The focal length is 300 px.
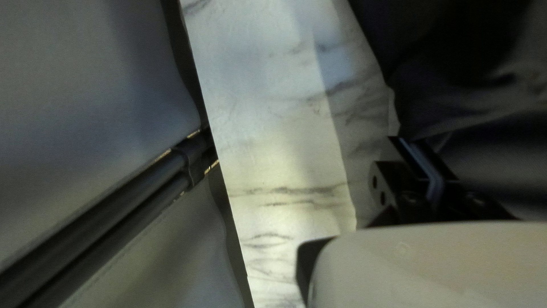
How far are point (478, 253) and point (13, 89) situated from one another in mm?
218

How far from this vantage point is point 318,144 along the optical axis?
0.262 m

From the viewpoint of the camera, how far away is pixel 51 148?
0.184m

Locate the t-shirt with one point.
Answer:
(473, 102)

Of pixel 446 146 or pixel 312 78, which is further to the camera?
pixel 312 78

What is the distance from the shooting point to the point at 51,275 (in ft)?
0.595

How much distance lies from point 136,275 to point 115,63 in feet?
0.548

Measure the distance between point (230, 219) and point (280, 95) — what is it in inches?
6.23

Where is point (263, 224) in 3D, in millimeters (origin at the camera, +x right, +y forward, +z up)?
(-12, 323, -64)

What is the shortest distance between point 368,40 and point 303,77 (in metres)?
0.057

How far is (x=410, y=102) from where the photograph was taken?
185 mm

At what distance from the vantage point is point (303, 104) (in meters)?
0.250

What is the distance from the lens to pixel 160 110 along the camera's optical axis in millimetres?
259

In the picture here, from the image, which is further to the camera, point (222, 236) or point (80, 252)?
point (222, 236)

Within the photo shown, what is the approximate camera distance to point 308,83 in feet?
0.792

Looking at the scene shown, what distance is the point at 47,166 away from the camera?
0.182 m

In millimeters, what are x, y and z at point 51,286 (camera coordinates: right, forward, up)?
(-133, 185, -73)

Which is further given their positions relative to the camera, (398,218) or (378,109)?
(378,109)
